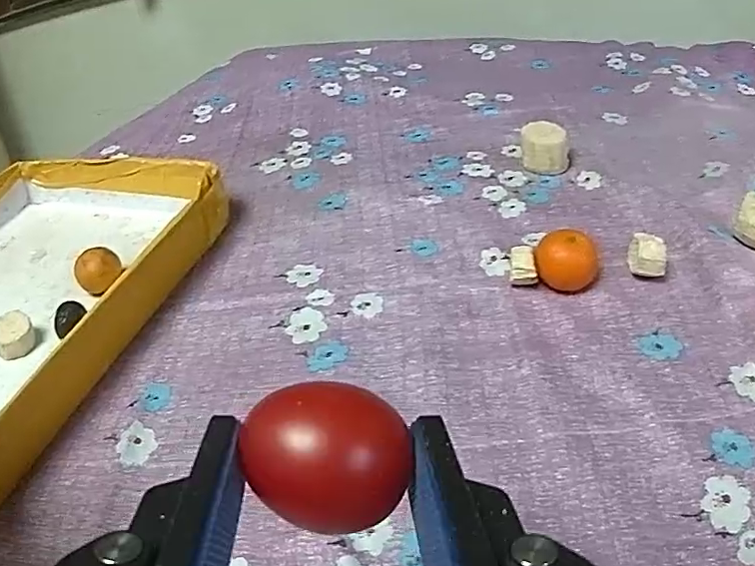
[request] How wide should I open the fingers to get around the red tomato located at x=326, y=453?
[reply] 29 millimeters.
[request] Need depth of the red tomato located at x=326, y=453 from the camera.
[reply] 97 millimeters.
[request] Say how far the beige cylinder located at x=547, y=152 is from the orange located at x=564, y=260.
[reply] 140 millimeters.
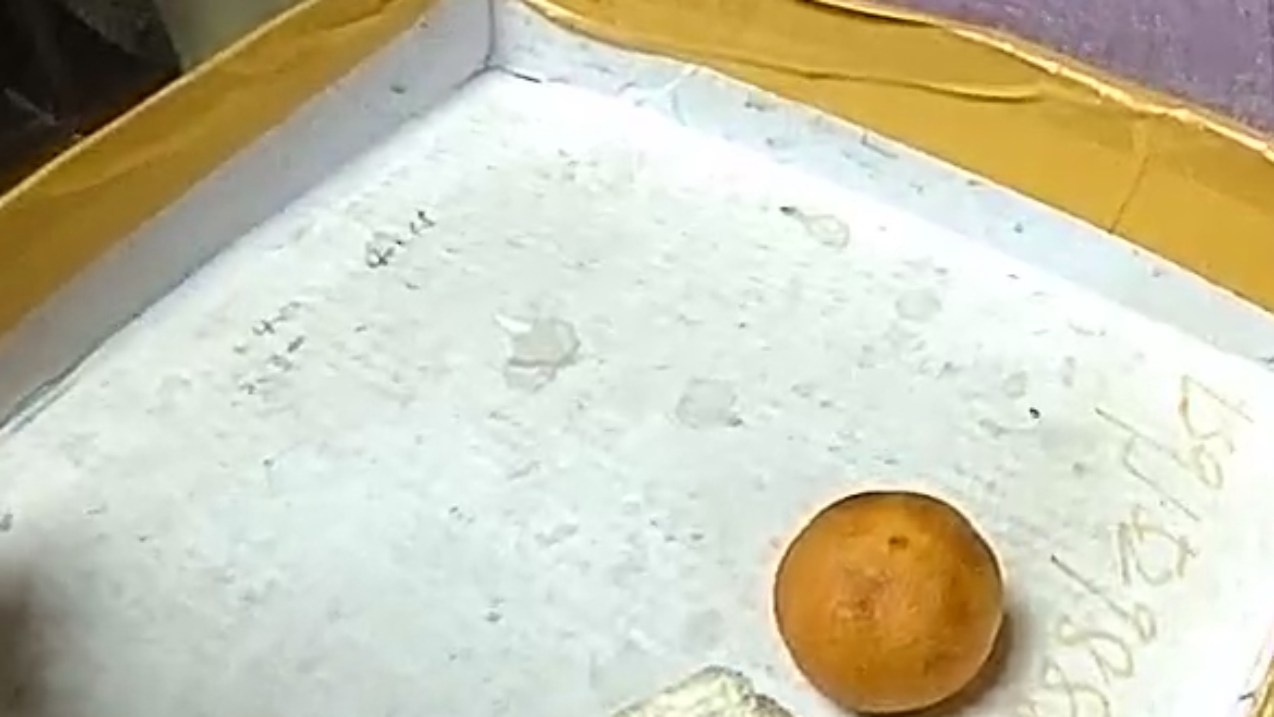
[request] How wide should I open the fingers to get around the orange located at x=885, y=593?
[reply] 31 millimeters.
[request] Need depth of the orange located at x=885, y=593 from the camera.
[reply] 173 millimeters.
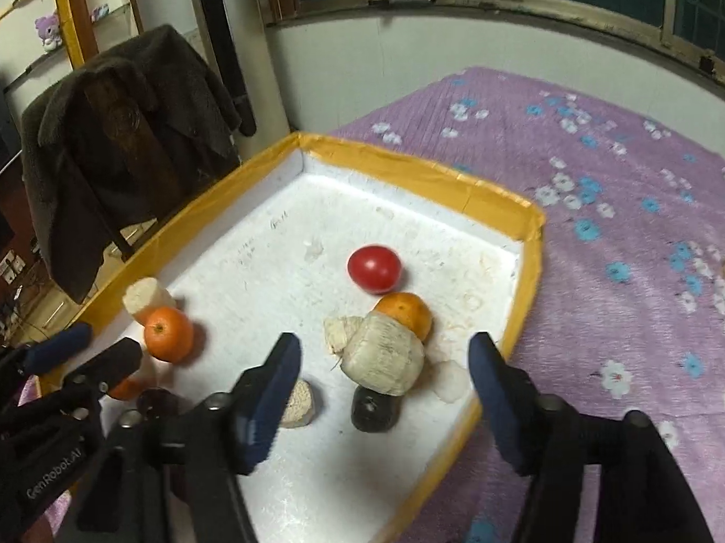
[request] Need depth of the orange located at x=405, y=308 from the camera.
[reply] 160 millimeters.
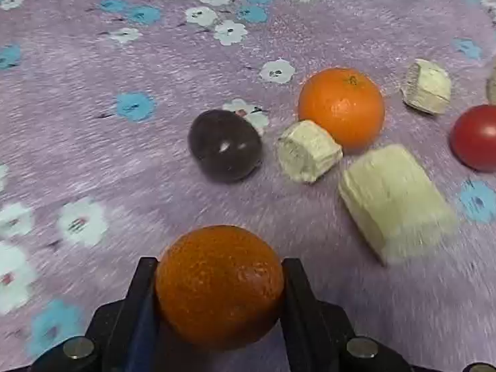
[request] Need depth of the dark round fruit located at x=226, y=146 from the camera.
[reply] 142 millimeters.
